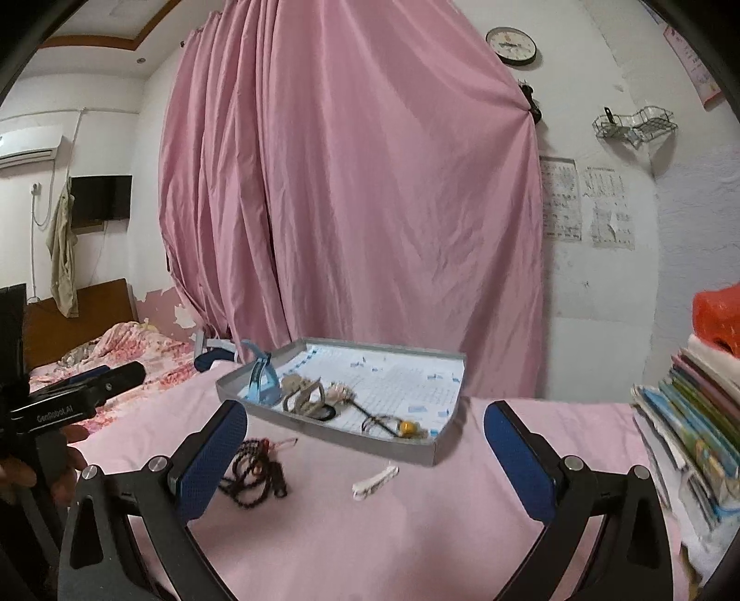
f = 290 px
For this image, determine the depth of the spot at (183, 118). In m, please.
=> 1.096 meters
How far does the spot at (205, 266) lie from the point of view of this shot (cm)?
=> 117.8 centimeters
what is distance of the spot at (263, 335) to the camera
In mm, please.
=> 979 millimeters
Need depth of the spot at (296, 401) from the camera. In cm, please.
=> 34.0 centimeters
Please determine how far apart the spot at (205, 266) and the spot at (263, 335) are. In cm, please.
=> 53.7 centimeters
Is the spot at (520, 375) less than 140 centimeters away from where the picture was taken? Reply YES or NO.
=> YES
